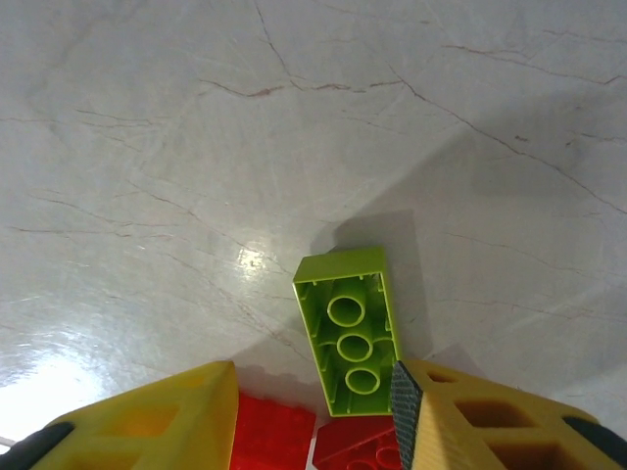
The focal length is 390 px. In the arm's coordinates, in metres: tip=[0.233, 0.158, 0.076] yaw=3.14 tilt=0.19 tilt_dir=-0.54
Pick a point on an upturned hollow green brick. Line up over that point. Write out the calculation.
Upturned hollow green brick: pixel (348, 328)
Going straight down, the gripper lands at: (335, 291)
Error right in the image ≈ 0.005 m
Error up in the image ≈ -0.016 m
Image right, in the arm's axes = (cos(yaw), sin(yaw)) = (cos(3.14), sin(3.14)) = (-1.000, 0.002)
Image up, in the arm's axes = (-sin(yaw), cos(yaw)) = (-0.002, -1.000)
Move = error right × image right + error up × image up = 0.005 × (-1.000, 0.002) + (-0.016) × (-0.002, -1.000) = (-0.005, 0.016) m
New position = tip + move = (0.233, 0.158) + (-0.005, 0.016) = (0.228, 0.174) m
Length of the move = √((-0.005)² + 0.016²) = 0.017 m
Lined up to begin with (within 0.02 m)? 0.017 < 0.02, so yes
